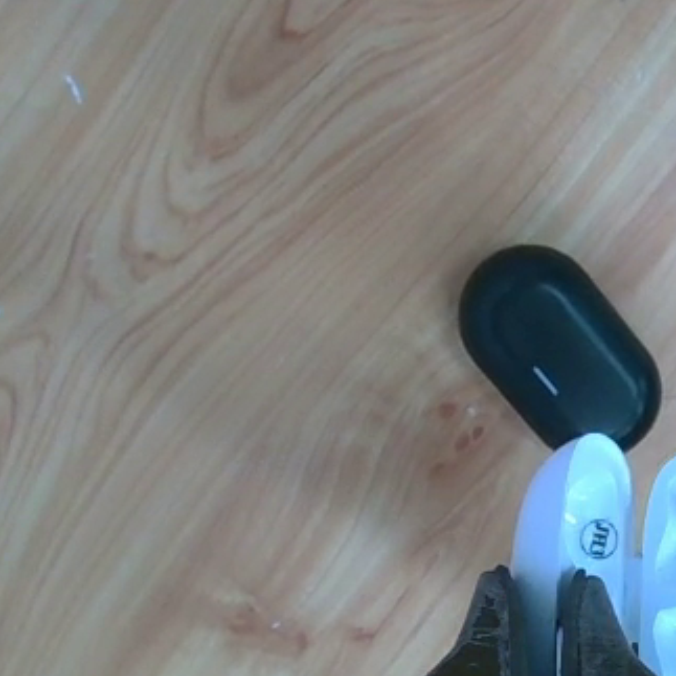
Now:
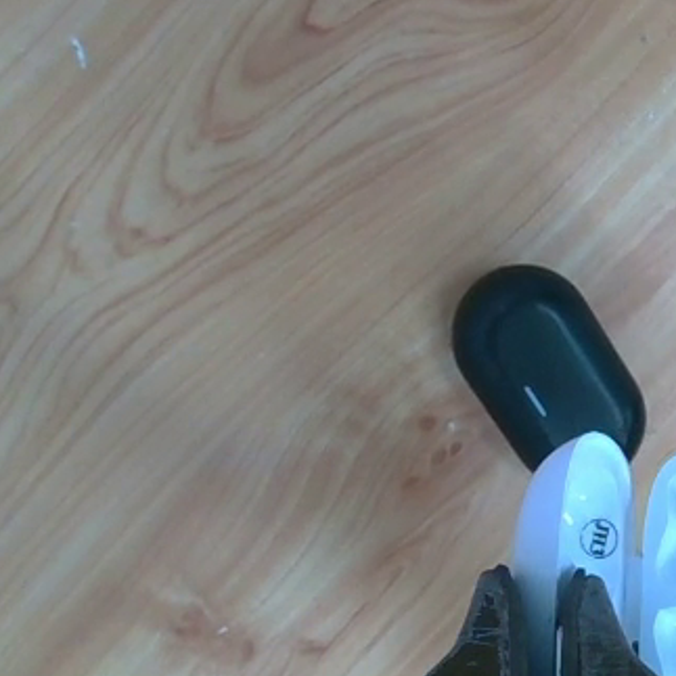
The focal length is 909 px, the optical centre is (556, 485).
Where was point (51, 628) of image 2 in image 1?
[119, 635]
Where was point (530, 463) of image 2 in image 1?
[548, 443]
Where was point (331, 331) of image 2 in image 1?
[344, 330]
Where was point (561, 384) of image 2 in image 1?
[571, 360]
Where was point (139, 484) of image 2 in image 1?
[181, 494]
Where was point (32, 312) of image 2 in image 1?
[63, 343]
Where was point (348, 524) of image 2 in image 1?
[382, 514]
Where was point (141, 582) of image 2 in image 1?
[195, 586]
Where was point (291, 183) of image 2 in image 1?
[289, 189]
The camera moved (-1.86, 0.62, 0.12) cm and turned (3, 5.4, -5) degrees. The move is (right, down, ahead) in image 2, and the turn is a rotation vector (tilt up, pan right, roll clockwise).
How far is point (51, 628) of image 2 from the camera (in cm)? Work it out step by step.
In image 1: (119, 635)
Lens distortion: small
Without the rotation = (119, 635) rotated by (-3, -5.4, 5) degrees = (-11, 649)
Shift in x = -11 - 51 = -62 px
Pixels from centre = -11 - 556 = -567 px
Depth = (focal length * move right - pixels from centre * move ahead) / shift = (909 * (-1.86) - (-567) * 0.12) / (-62) = (-1690.74 - (-68.04)) / (-62) = -1622.7 / (-62) = 26.2 cm
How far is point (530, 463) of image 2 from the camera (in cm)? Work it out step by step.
In image 1: (548, 443)
Lens distortion: small
Without the rotation = (548, 443) rotated by (-3, -5.4, 5) degrees = (464, 486)
Shift in x = 464 - 530 = -66 px
Pixels from centre = 464 - 556 = -92 px
Depth = (focal length * move right - pixels from centre * move ahead) / shift = (909 * (-1.86) - (-92) * 0.12) / (-66) = (-1690.74 - (-11.04)) / (-66) = -1679.7 / (-66) = 25.4 cm
